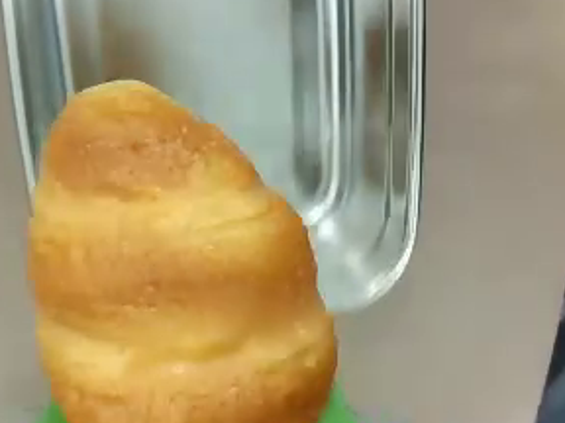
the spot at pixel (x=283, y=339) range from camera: 106 millimetres
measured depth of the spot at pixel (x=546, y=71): 306 millimetres
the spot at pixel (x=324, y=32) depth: 264 millimetres
